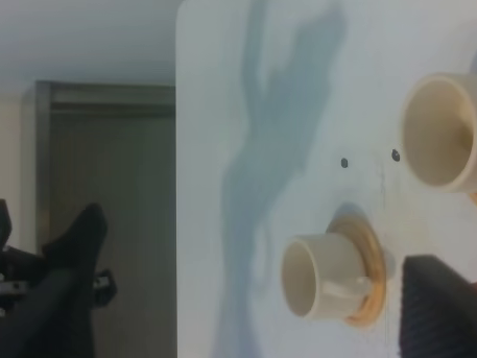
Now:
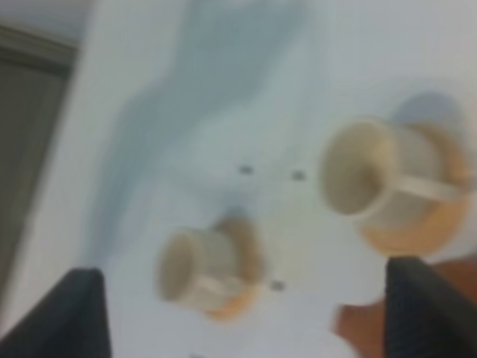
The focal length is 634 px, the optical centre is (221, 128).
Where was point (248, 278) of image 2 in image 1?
[374, 275]
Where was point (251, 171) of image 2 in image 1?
[349, 164]
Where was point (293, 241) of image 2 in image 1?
[408, 226]
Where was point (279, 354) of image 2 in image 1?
hidden
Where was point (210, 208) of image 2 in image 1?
[321, 210]
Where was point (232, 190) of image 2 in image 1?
[337, 187]
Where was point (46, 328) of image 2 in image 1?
on the gripper
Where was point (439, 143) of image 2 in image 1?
out of view
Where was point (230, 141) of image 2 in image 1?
[323, 138]
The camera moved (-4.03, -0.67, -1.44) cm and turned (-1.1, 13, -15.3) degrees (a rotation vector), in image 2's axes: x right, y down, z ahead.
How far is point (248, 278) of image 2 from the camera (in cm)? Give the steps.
In image 1: (374, 275)
Lens distortion: small
With the camera's turn undone = (374, 275) rotated by (1.1, -13, 15.3) degrees = (187, 275)
Disparity in x = 187 - 248 = -61 px
Pixels from centre = 187 - 221 = -34 px
Depth = (focal length * move right - pixels from centre * move ahead) / disparity = (634 * (-4.03) - (-34) * (-1.44)) / (-61) = (-2555.02 - 48.96) / (-61) = -2603.98 / (-61) = 42.7 cm
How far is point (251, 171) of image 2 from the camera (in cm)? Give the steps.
In image 1: (349, 164)
Lens distortion: small
With the camera's turn undone = (349, 164) rotated by (1.1, -13, 15.3) degrees = (193, 164)
Disparity in x = 193 - 251 = -58 px
Pixels from centre = 193 - 221 = -28 px
Depth = (focal length * move right - pixels from centre * move ahead) / disparity = (634 * (-4.03) - (-28) * (-1.44)) / (-58) = (-2555.02 - 40.32) / (-58) = -2595.34 / (-58) = 44.7 cm
